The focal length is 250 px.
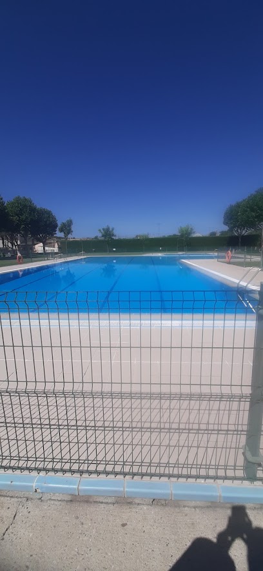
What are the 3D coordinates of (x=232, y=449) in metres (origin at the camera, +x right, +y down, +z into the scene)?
(0.77, 1.25, 1.91)

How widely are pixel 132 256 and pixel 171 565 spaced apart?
96.0 ft

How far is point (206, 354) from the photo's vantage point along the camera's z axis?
3.62 metres

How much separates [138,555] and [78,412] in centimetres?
125

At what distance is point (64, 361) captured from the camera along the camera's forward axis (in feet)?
11.2

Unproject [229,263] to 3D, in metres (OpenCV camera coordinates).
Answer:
(6.72, -1.51, 17.23)

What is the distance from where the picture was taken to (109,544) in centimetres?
130

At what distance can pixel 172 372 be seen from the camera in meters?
3.07

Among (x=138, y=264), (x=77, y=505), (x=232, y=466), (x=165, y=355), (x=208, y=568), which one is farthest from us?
(x=138, y=264)

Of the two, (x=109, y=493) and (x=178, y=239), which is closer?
(x=109, y=493)

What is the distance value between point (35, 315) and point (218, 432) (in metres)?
5.00

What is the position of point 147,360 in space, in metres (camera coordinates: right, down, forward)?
(0.22, 1.03, 3.44)

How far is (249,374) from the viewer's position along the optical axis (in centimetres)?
299

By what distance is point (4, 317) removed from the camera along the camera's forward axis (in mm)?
5840

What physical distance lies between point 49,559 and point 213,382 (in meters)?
2.13

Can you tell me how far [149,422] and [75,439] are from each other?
2.10 ft

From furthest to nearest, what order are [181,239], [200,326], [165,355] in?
1. [181,239]
2. [200,326]
3. [165,355]

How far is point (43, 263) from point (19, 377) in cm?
1825

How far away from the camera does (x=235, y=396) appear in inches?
64.1

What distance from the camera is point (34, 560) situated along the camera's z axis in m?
1.25

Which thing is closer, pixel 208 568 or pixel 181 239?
pixel 208 568

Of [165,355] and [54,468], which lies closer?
[54,468]

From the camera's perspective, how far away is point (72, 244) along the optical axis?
39.8m
